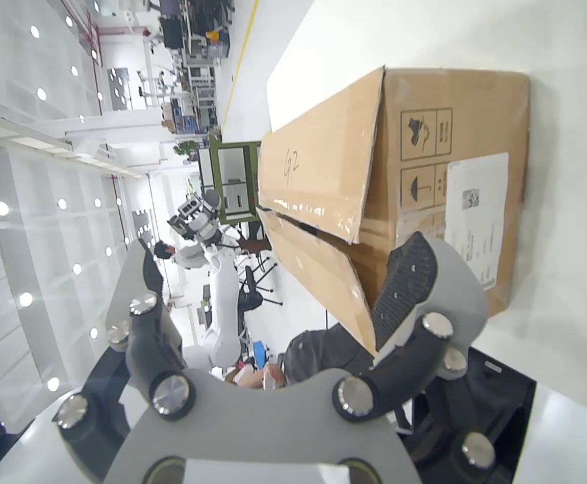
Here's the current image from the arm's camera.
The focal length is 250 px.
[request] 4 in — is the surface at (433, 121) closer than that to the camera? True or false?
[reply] false
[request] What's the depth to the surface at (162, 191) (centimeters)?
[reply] 600.3
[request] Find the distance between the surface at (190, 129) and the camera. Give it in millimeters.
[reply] 4881
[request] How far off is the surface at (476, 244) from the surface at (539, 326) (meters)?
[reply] 0.112
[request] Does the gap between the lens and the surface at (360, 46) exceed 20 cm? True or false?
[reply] true
